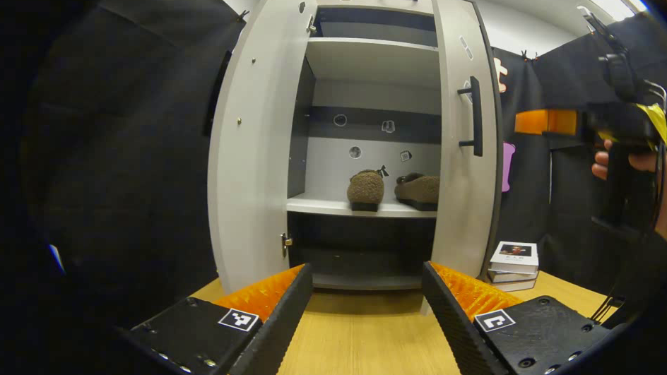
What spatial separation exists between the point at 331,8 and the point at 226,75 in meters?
0.53

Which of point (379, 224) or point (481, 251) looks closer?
point (481, 251)

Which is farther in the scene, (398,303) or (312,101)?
(312,101)

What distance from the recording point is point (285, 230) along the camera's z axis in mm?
498

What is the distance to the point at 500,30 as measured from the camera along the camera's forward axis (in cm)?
79.0

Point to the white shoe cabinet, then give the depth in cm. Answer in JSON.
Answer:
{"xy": [372, 58], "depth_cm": 54.6}

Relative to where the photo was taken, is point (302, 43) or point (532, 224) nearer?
point (302, 43)

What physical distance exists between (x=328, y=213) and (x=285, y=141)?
19.9 centimetres

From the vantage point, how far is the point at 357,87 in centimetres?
71.7

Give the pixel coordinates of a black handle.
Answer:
(476, 116)

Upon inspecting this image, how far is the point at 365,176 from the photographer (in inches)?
17.37

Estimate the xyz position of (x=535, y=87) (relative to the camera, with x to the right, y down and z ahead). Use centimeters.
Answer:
(111.7, -63.2, 76.5)

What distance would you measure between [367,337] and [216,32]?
155.0 centimetres

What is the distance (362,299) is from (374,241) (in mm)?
247

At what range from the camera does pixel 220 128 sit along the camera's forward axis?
0.744ft

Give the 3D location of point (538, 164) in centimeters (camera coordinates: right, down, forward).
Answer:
(107.8, -11.0, 83.3)

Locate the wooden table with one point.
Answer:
(363,348)

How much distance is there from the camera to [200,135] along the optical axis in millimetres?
946

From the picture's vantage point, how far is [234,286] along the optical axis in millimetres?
260

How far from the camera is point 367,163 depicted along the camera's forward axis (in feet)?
2.45
